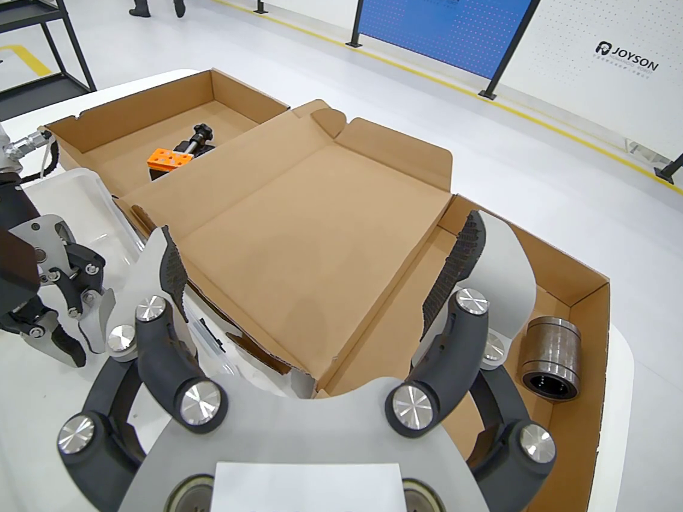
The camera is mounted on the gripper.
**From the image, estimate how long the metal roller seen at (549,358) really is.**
It's about 8.3 centimeters long.

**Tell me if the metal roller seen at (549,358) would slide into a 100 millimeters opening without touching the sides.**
Yes

